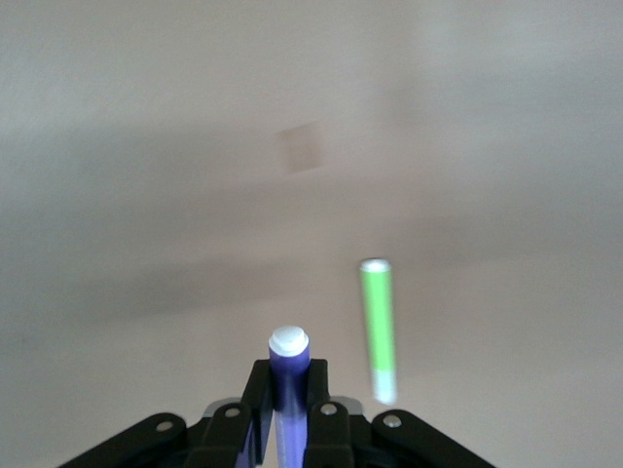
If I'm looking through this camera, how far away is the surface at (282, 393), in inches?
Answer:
5.8 inches.
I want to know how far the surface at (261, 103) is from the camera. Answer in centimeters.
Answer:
23.9 centimeters.
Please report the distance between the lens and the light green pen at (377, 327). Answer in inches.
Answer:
11.8 inches.
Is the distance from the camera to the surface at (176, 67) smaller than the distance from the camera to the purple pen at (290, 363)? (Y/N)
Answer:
N.
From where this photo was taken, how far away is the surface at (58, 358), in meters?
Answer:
0.286 meters.
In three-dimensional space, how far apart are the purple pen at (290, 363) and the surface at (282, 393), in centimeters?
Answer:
1.6 centimeters.
